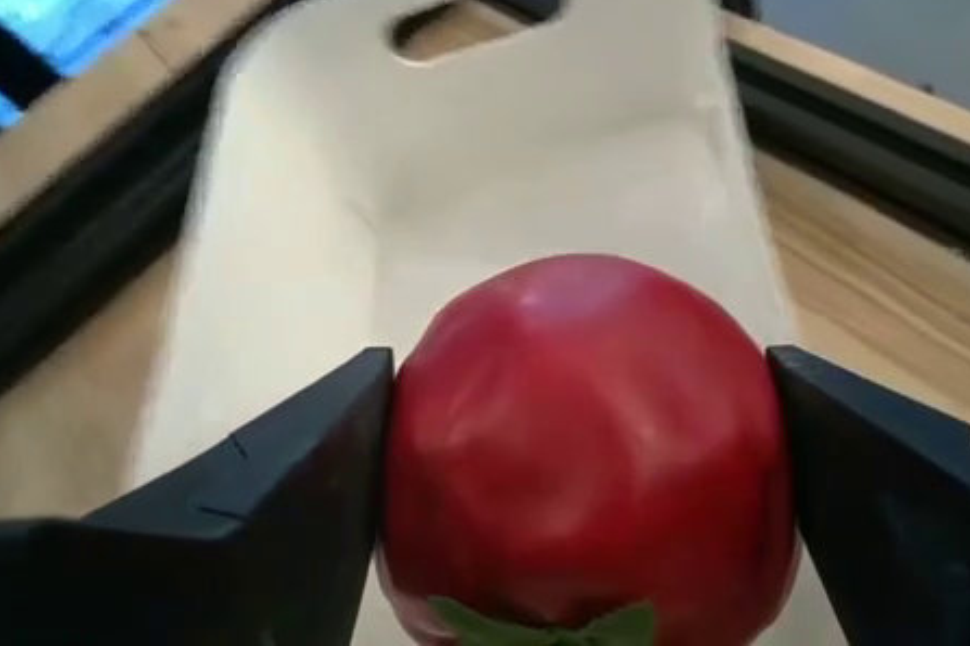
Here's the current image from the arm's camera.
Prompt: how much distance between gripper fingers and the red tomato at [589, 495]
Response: Approximately 31 mm

